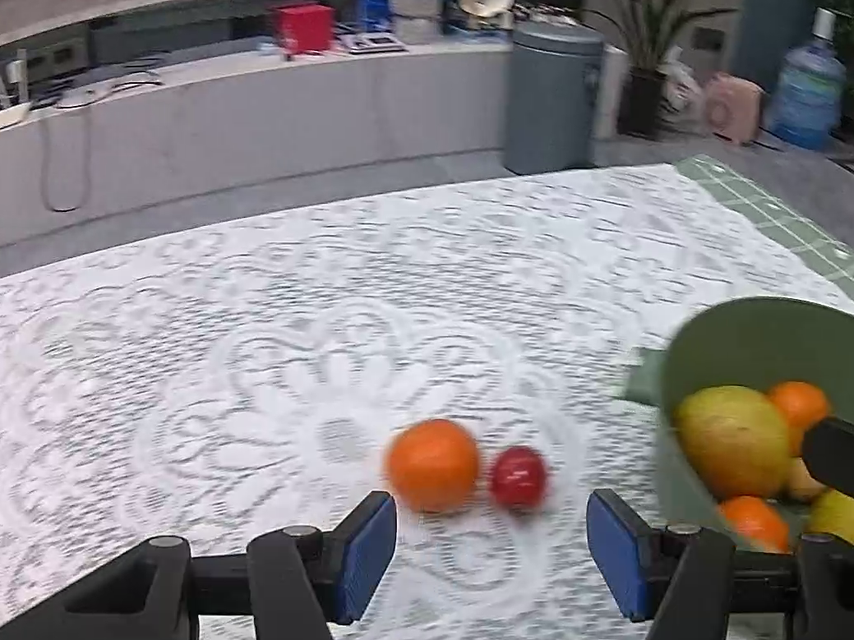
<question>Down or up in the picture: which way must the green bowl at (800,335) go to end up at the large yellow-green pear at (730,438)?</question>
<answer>down</answer>
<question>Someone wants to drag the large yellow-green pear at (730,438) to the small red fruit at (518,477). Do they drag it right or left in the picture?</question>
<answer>left</answer>
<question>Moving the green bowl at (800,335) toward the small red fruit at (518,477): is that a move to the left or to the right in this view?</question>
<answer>left</answer>
